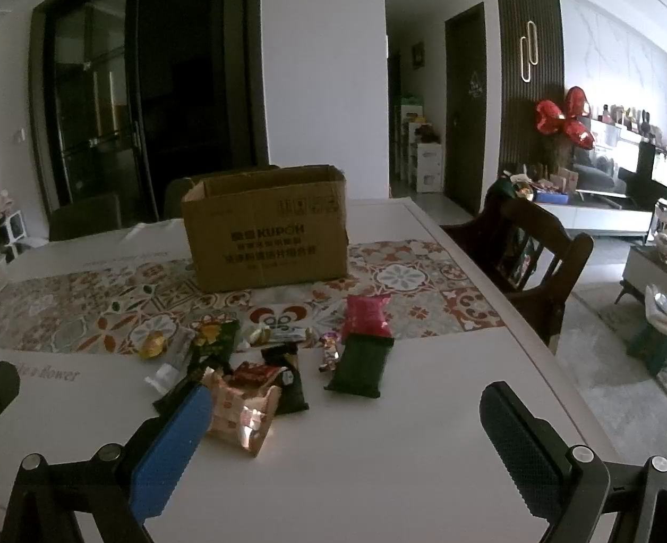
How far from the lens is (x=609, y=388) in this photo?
1015mm

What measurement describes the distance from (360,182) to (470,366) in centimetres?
139.9

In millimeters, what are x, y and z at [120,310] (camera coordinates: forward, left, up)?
(448, 345, -59)

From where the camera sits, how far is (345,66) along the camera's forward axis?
132.5cm

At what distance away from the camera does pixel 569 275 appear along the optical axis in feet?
1.53

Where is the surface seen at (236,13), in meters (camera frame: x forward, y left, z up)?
(1.241, 0.510, 1.329)

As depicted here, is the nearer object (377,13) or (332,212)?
(332,212)

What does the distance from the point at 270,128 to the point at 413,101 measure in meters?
3.03

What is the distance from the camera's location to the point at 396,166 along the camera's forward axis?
381.9cm

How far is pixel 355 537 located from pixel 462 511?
0.267 ft

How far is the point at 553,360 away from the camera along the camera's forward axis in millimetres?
301

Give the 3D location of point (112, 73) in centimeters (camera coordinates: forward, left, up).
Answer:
(128.1, 125.2, 112.5)

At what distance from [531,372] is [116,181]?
2.08 meters

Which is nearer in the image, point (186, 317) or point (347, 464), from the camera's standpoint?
point (347, 464)

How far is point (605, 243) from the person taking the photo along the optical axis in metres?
2.34

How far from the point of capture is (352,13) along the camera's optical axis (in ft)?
3.92

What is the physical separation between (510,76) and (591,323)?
1.89 metres

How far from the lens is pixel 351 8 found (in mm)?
1180

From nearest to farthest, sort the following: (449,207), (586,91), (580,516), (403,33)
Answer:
(580,516), (586,91), (449,207), (403,33)

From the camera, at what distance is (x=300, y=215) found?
43.4 centimetres

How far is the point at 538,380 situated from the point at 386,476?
19.2 cm

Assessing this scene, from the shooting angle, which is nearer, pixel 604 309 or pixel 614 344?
pixel 614 344

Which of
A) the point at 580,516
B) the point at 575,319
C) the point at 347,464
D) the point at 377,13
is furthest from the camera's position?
the point at 575,319
